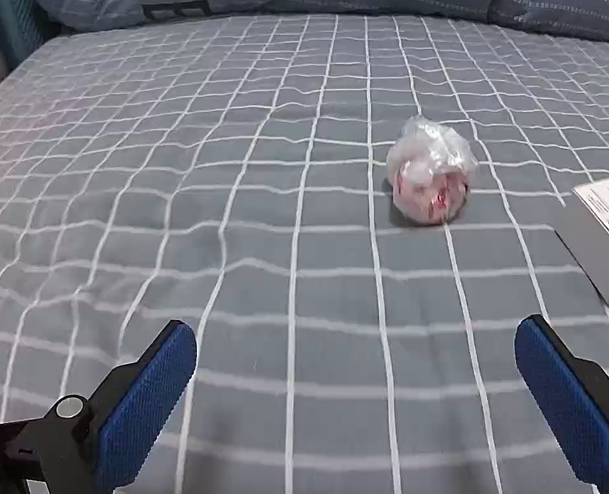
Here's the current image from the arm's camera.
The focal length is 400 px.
**Which object lies further away from the lens, pixel [117, 118] or pixel [62, 242]?**
Pixel [117, 118]

**whats closer to the camera pixel [135, 260] or pixel [160, 487]**
Pixel [160, 487]

**How far back from the lens is pixel [58, 4] in cm?**
64.8 centimetres

**Which one is closer up, pixel [73, 113] or pixel [248, 173]?**
Pixel [248, 173]

**Tell me the distance between pixel [62, 242] and pixel [160, 487]. (in cm)**
20.1 centimetres

